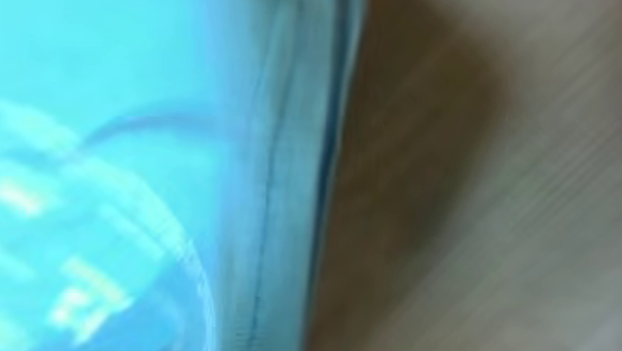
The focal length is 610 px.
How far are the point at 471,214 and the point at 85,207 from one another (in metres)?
0.247

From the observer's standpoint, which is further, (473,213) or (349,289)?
(349,289)

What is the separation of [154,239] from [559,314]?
0.798ft

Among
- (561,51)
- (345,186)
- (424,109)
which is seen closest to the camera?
(561,51)

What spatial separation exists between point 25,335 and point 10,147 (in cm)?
15.2

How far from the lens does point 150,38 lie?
0.350 metres

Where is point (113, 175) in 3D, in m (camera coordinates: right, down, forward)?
(-0.128, 0.000, 0.385)

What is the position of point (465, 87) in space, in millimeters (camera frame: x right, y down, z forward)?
(77, -44, 316)

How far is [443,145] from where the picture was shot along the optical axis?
327 mm

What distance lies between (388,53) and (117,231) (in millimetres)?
210

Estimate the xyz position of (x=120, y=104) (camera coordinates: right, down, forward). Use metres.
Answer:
(-0.117, -0.044, 0.368)

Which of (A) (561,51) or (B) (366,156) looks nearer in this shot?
(A) (561,51)

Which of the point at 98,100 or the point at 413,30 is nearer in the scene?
the point at 413,30

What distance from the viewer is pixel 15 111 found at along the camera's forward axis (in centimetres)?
39.5

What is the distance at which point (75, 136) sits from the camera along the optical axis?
38.5cm

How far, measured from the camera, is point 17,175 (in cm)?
40.8

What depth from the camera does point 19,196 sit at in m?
0.414

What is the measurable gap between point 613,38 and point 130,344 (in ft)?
1.140

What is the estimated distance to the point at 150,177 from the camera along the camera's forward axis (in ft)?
1.234

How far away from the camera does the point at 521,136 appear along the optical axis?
315mm

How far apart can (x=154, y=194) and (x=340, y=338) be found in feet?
0.485

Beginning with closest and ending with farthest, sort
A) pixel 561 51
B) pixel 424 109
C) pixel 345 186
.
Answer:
pixel 561 51 → pixel 424 109 → pixel 345 186

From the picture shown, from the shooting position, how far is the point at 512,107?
312mm
